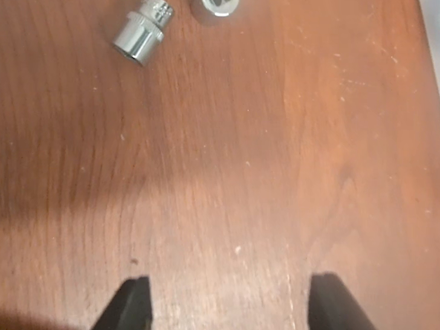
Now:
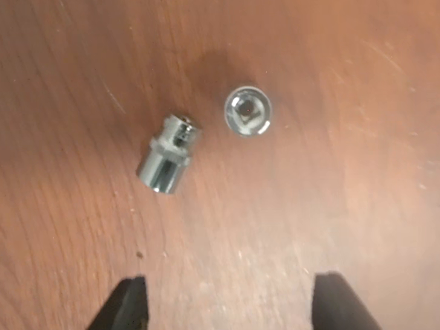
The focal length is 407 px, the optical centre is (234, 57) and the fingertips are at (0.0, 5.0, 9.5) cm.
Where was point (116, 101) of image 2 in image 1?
out of view
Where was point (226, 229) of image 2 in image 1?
[183, 119]
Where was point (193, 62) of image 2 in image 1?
out of view
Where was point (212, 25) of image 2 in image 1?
out of view
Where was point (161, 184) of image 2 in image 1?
[136, 50]
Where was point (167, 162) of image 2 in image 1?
[144, 31]
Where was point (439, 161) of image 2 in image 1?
[355, 80]
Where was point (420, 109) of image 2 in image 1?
[343, 36]
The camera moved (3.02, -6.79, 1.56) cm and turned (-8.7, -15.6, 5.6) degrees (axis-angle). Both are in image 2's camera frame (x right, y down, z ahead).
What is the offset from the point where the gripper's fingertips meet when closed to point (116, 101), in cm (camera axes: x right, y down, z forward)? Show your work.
In image 1: out of view, so can't triangulate
Depth ≈ 15.9 cm
Right of the camera = (x − centre x) × depth / focal length = (116 − 234) × 15.9 / 407 = -4.6 cm
Down from the camera = (y − centre y) × depth / focal length = (101 − 57) × 15.9 / 407 = 1.7 cm
Offset = (right, down, depth) − fingertips = (-4.6, 1.7, 15.9) − (0.0, 5.0, 9.5) = (-4.6, -3.3, 6.4) cm
Is that point where the fingertips would close? no
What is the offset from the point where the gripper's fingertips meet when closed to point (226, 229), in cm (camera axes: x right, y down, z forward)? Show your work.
In image 1: (183, 119)
Lens distortion: small
Corrected for the turn = (183, 119) rotated by (8.7, 15.6, -5.6) degrees = (298, 56)
Shift in y = 56 − 229 = -173 px
Pixels from centre = 56 − 57 = -1 px
Depth = (focal length × move down − pixels from centre × move ahead) / shift = (407 × (-6.79) − (-1) × 1.56) / (-173) = (-2763.53 − (-1.56)) / (-173) = -2761.97 / (-173) = 16.0 cm
Right of the camera ≈ -0.3 cm
Down from the camera ≈ 6.3 cm
Offset = (right, down, depth) − fingertips = (-0.3, 6.3, 16.0) − (0.0, 5.0, 9.5) = (-0.3, 1.3, 6.5) cm
Is that point where the fingertips would close? no
